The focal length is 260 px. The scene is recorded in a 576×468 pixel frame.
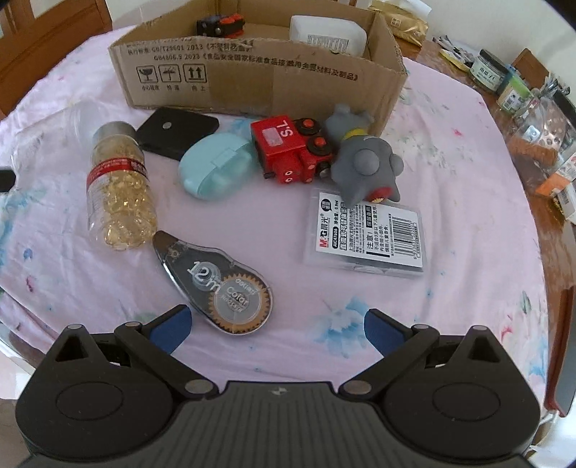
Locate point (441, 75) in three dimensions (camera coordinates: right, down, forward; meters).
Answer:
(0.277, -0.294, 0.324)

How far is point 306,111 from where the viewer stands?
0.199 metres

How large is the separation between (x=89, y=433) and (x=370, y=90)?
0.229 metres

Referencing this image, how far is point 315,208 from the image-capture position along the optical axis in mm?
185

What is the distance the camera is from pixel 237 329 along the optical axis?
14.3 centimetres

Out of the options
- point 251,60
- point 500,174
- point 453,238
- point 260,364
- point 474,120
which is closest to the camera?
point 260,364

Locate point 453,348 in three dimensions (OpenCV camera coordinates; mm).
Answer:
(61, 36, 75)

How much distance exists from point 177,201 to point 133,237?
42 millimetres

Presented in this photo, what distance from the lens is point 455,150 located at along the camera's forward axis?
0.777 ft

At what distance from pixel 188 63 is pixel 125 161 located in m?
0.101

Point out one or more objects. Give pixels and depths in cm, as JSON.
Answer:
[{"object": "dark toy", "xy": [221, 23], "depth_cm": 24.2}, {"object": "cardboard box", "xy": [259, 77], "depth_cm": 17.7}, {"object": "white container", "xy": [325, 32], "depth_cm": 22.9}, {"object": "tape dispenser", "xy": [215, 284], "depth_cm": 14.8}, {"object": "capsule bottle", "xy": [117, 187], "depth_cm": 13.3}]

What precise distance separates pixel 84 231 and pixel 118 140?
2.83 inches

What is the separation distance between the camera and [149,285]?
0.153m

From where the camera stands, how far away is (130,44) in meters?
0.148

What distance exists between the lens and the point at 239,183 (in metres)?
0.180

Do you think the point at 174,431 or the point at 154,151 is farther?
the point at 154,151

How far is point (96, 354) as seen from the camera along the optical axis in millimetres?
61

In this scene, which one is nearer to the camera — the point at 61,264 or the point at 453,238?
the point at 61,264
